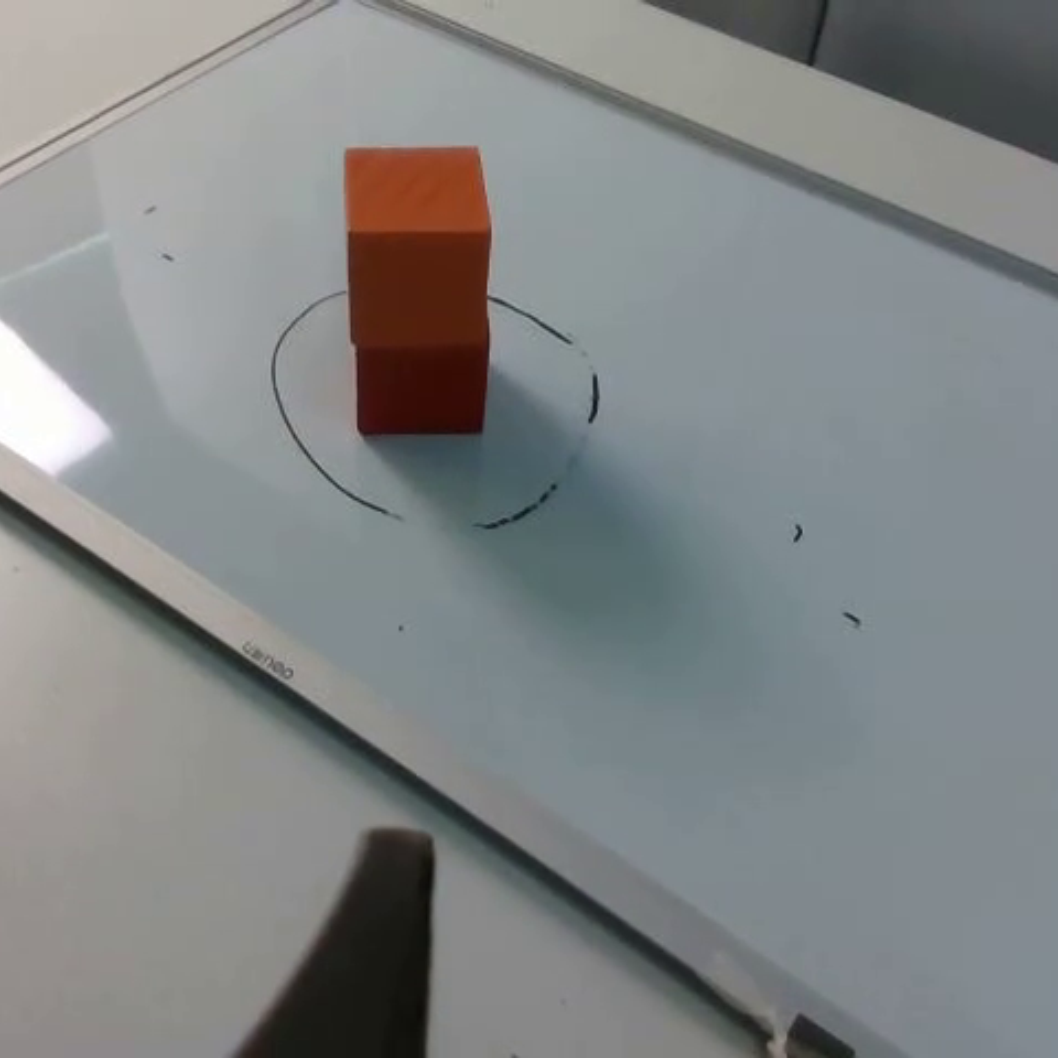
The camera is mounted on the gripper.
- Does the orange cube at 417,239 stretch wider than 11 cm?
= Nope
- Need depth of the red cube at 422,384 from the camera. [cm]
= 51
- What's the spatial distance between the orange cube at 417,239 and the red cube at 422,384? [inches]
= 3
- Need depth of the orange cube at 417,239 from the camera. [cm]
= 46
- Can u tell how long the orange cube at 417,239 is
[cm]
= 7
